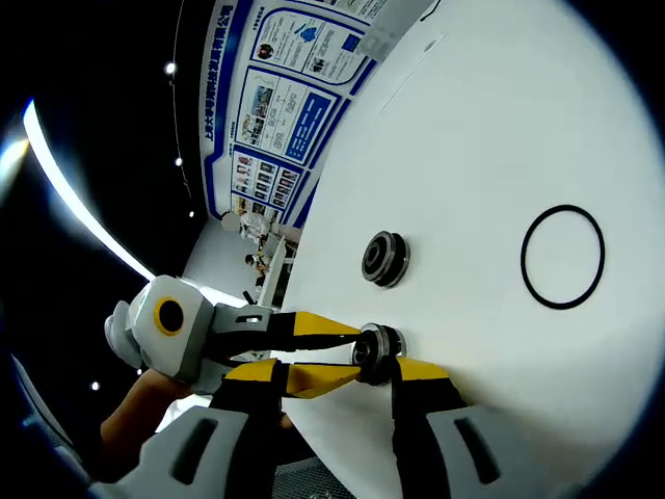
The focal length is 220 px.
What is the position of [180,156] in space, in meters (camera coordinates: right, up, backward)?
(-2.363, 1.530, -2.443)

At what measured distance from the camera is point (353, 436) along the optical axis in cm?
12.8

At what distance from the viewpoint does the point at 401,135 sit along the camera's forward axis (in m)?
0.247

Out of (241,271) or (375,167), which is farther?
(241,271)

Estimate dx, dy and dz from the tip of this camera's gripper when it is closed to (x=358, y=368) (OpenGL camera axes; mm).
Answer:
(10, -6, 3)

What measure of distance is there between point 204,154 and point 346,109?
2201 mm

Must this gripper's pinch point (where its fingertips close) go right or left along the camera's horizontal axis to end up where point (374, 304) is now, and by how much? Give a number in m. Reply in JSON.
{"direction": "right", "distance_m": 0.028}

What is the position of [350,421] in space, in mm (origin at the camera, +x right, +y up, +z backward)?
(11, -131, -141)

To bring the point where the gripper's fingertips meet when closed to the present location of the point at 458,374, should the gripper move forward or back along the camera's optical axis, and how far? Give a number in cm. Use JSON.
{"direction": "back", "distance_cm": 4.3}

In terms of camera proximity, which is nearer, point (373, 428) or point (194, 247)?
point (373, 428)

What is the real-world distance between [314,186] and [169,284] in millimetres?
3088

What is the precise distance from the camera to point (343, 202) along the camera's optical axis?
40.0 cm

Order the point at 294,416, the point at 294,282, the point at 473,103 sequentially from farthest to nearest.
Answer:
1. the point at 294,282
2. the point at 294,416
3. the point at 473,103

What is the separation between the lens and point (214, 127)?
7.134 ft

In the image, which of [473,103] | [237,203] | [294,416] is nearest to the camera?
[473,103]

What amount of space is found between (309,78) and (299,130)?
682 millimetres

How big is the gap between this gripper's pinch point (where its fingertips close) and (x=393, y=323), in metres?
0.045

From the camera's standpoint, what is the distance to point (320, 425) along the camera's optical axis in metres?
0.177

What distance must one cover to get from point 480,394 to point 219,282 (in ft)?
14.490

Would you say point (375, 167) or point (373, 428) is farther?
point (375, 167)

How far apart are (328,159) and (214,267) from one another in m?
3.841

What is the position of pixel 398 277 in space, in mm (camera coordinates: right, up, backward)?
(46, -14, -159)

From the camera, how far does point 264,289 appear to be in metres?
2.179

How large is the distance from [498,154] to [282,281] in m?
2.264

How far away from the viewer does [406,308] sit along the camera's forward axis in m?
0.141

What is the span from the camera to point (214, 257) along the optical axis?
3.911 meters

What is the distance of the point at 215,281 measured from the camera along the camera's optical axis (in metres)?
3.785
